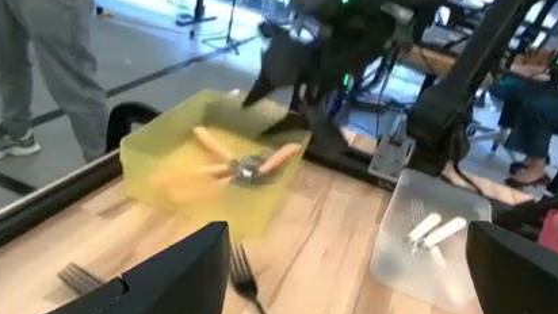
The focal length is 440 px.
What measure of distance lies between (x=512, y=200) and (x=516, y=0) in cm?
34.2

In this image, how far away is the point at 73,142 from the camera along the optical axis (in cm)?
217.2

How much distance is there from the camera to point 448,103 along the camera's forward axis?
1.988 ft

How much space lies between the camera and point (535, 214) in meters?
0.623

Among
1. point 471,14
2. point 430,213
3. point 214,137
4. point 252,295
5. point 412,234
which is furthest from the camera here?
point 471,14

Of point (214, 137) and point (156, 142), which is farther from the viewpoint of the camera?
point (214, 137)

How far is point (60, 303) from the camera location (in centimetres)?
37.9

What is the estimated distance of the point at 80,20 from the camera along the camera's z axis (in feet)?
4.788

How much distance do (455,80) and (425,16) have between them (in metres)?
0.170

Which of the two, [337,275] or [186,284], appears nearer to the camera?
[186,284]

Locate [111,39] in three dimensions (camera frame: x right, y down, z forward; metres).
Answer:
(-1.321, -0.929, 3.589)

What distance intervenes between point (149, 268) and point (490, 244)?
70mm

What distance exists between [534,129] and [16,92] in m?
2.329

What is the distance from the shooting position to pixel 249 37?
449.6 centimetres

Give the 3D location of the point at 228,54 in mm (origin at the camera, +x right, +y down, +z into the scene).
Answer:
(-441, -902, 3934)

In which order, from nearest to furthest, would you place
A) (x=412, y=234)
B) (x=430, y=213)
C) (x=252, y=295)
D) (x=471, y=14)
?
(x=252, y=295) < (x=412, y=234) < (x=430, y=213) < (x=471, y=14)

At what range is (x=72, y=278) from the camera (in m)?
0.402

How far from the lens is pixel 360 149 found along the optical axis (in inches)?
29.25

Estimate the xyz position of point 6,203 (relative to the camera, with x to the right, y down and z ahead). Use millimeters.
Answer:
(-1018, 176, 1702)

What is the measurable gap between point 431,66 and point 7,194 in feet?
5.847

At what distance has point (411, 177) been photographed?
0.615 meters

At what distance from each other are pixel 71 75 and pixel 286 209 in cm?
125.2

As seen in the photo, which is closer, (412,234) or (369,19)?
(369,19)
